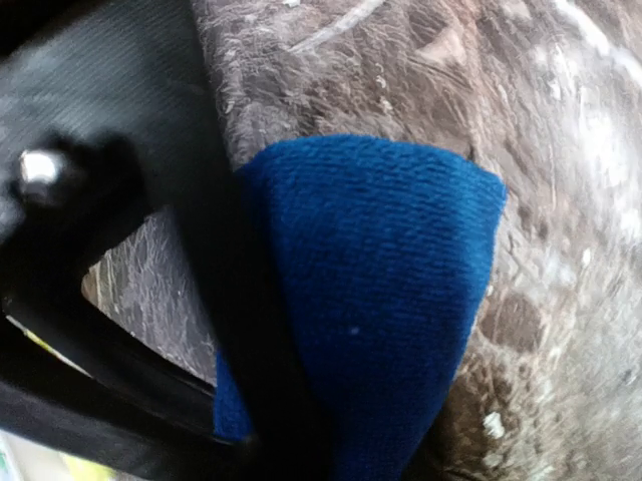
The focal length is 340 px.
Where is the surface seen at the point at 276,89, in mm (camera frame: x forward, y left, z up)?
(128, 14, 60)

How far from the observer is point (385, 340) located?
58 mm

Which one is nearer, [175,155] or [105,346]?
[175,155]

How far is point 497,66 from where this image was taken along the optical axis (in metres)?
0.083

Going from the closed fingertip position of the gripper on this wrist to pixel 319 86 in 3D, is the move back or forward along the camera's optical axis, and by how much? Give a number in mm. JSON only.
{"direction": "forward", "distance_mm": 24}

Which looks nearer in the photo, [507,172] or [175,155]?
[175,155]

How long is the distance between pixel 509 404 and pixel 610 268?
45mm

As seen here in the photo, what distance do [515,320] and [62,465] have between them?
1.165ft

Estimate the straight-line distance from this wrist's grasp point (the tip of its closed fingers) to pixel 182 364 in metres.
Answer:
0.084

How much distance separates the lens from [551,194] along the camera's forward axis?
0.074 meters

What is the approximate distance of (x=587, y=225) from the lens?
6.9 centimetres

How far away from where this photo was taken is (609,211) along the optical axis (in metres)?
0.065

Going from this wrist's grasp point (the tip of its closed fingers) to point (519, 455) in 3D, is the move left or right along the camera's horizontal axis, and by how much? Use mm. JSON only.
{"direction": "right", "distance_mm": 55}

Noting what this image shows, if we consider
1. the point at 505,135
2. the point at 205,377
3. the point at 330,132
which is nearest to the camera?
the point at 505,135

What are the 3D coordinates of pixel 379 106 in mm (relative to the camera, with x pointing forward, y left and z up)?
(103, -22, 43)

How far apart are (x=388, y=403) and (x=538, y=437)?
5.3 centimetres

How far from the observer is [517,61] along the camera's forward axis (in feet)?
0.260

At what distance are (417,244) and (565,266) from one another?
49 mm

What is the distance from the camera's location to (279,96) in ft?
0.415

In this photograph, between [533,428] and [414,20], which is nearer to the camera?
[533,428]

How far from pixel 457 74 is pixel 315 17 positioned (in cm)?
6.7

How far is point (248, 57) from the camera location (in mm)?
139

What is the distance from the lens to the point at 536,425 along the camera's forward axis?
70mm

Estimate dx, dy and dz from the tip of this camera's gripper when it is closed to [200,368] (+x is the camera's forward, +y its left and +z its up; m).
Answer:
(0.048, 0.052, -0.002)

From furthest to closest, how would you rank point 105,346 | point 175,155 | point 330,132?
point 330,132 > point 105,346 > point 175,155

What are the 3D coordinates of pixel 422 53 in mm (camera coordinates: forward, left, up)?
(96, -35, 60)

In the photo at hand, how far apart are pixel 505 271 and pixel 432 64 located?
0.066 meters
